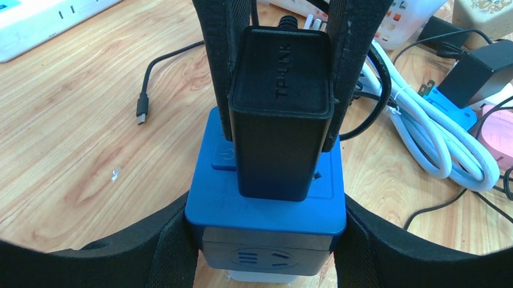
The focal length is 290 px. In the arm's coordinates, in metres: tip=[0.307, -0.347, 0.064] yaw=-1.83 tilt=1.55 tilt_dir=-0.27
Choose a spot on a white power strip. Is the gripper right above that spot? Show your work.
White power strip: pixel (24, 14)
Going straight down, the gripper lands at: (268, 189)
Offset right in the picture ≈ -0.205 m
Offset up in the picture ≈ 0.157 m
Picture right, in the arm's axes = (cos(yaw), sin(yaw)) = (cos(-1.83), sin(-1.83)) = (-0.256, -0.967)
Picture up, in the arm's axes = (-sin(yaw), cos(yaw)) = (0.967, -0.256)
Move = offset right × picture right + offset up × picture up = -0.205 × (-0.256, -0.967) + 0.157 × (0.967, -0.256) = (0.204, 0.158) m
Goal = tip + move = (0.307, -0.347) + (0.204, 0.158) = (0.511, -0.189) m
Length of the move = √(0.204² + 0.158²) = 0.258 m
Lined up (within 0.02 m)? 0.258 ≥ 0.02, so no
